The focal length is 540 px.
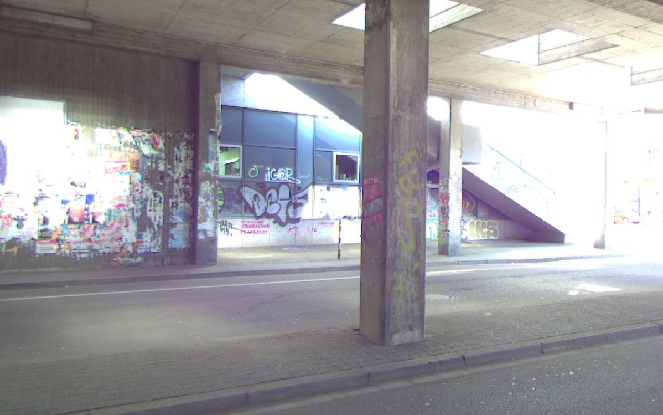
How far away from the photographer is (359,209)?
548 centimetres

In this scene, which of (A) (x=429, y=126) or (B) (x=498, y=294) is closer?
(B) (x=498, y=294)

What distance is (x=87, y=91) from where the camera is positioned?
11775mm

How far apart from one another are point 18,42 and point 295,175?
27.0ft

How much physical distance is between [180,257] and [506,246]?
33.3 feet

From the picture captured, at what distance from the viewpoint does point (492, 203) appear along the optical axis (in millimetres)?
20664

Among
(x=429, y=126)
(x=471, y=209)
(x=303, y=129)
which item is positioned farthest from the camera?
(x=471, y=209)

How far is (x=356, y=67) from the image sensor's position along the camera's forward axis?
5.53 meters

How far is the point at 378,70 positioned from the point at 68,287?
7.09 metres

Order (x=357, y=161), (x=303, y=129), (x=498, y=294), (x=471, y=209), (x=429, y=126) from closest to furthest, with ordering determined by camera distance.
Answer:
1. (x=357, y=161)
2. (x=498, y=294)
3. (x=429, y=126)
4. (x=303, y=129)
5. (x=471, y=209)

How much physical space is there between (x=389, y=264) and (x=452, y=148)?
36.5ft

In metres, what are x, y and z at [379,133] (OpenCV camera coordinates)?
(0.48, -0.69, 5.21)

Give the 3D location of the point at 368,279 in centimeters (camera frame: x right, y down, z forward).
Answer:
(37, 68, 530)

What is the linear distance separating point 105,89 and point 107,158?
1.39 metres

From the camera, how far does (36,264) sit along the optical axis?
1145cm

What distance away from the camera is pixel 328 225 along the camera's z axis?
18.1 meters

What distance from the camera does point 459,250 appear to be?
1590 centimetres

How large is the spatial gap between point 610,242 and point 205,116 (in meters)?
15.2

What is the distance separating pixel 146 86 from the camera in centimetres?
1228

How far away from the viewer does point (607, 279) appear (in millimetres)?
10029

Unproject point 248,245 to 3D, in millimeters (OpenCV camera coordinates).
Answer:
(-2412, 1082, 16402)

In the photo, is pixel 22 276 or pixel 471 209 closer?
pixel 22 276

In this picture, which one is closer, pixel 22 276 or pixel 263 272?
pixel 22 276
